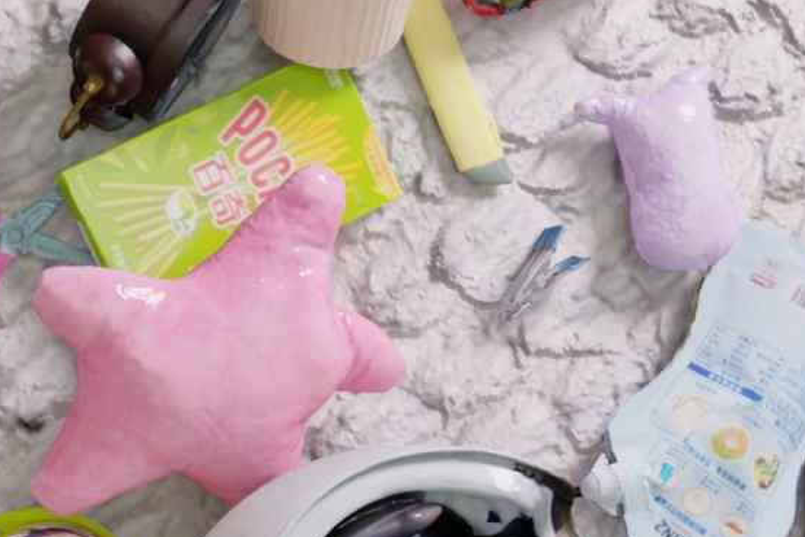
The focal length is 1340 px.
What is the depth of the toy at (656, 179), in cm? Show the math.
Edges: (648, 93), (703, 271)
Actual span ≈ 9.8 cm
Span in the image = √((703 − 648)² + (271 − 93)²) = 186 px
Distance from the camera = focal length × actual span ÷ span in the image = 1340 × 9.8 ÷ 186 = 70.6 cm
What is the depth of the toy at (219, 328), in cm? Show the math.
Edges: (29, 491), (397, 346)
Actual span ≈ 18.8 cm
Span in the image = √((397 − 29)² + (491 − 346)²) = 396 px
Distance from the camera = focal length × actual span ÷ span in the image = 1340 × 18.8 ÷ 396 = 63.6 cm
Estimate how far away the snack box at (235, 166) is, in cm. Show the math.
Edges: (92, 247), (371, 120)
Actual span ≈ 15.3 cm
Span in the image = √((371 − 92)² + (247 − 120)²) = 307 px
Distance from the camera = focal length × actual span ÷ span in the image = 1340 × 15.3 ÷ 307 = 66.8 cm
